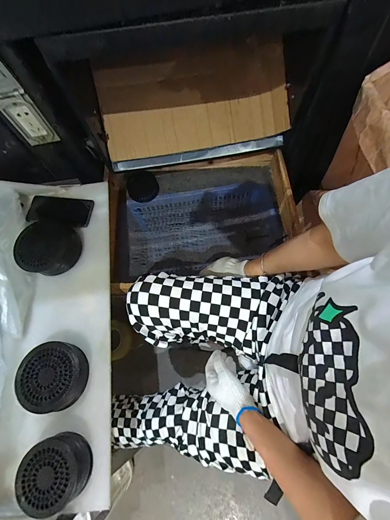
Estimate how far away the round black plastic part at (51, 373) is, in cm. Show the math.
Endpoints: (15, 377), (88, 377)
Actual size: about 14.0 cm
Apparent size = 88 - 15 = 73 px
Focal length: about 250 px
Depth = focal length * actual size / apparent size = 250 * 14.0 / 73 = 47.9 cm
